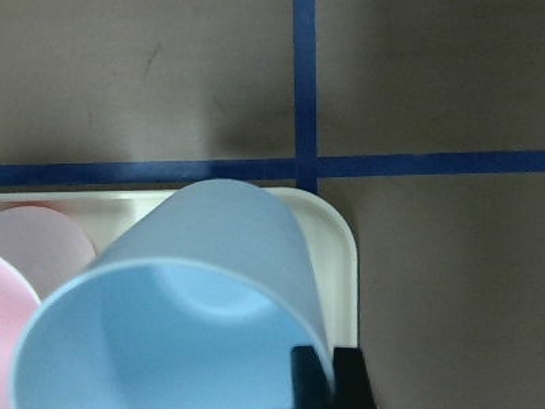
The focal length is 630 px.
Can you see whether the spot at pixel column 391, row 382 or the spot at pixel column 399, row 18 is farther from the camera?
spot at pixel column 391, row 382

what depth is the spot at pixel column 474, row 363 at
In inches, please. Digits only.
12.3

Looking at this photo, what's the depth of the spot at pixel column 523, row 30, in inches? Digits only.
10.7

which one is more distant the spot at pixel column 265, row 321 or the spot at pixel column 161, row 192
spot at pixel column 161, row 192

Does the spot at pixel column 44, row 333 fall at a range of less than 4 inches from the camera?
No.

